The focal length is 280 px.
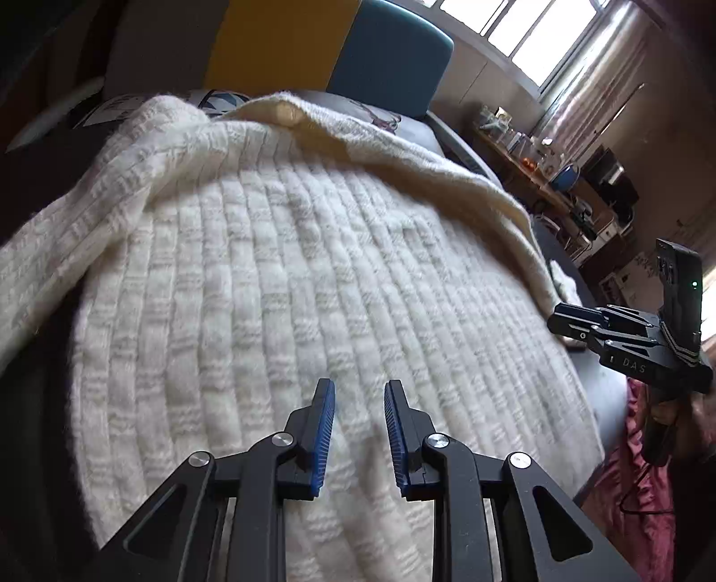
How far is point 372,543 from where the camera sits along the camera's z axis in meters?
0.09

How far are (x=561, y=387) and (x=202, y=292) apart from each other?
0.927ft

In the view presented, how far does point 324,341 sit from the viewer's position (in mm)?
137

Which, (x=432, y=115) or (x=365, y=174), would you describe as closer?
(x=365, y=174)

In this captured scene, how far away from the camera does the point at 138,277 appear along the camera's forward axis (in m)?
0.11

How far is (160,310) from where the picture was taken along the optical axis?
0.11 m

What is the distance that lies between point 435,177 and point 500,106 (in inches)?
54.81

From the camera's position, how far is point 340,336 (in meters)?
0.14

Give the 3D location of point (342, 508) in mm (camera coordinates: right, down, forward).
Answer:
(-6, 83, 95)

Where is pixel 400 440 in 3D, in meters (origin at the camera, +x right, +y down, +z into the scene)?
(0.014, 0.041, 0.082)

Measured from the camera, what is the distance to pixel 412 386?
0.14 meters

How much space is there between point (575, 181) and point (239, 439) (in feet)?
7.39

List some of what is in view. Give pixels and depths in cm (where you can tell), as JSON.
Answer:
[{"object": "cluttered wooden shelf", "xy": [537, 157], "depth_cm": 97.5}, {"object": "cream cable-knit sweater", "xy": [278, 269]}]

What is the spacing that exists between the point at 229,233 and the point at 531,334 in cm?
25.2

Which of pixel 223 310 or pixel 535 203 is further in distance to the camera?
pixel 535 203

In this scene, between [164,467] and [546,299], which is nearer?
[164,467]

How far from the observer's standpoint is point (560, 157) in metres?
0.99

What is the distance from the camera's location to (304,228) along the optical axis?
0.17 m
